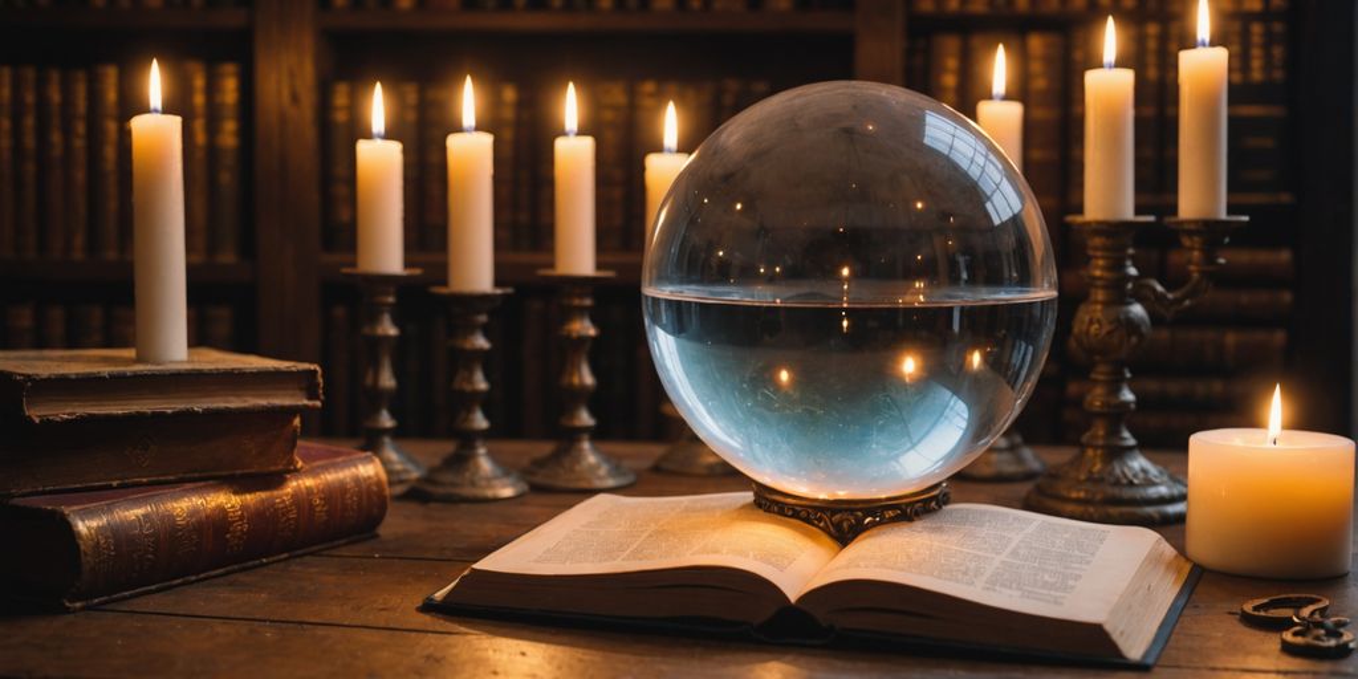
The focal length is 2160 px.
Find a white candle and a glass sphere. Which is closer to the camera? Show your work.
White candle: at (159, 231), depth ≈ 113.5 cm
Glass sphere: at (850, 289), depth ≈ 102.6 cm
Compare the depths: 102.6 < 113.5
Answer: glass sphere
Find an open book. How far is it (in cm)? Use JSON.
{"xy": [845, 585], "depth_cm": 96.5}
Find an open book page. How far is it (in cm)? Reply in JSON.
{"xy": [1004, 558], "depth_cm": 100.0}
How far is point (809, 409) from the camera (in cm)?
102.8
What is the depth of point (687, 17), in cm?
182.9
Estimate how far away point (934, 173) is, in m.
1.039
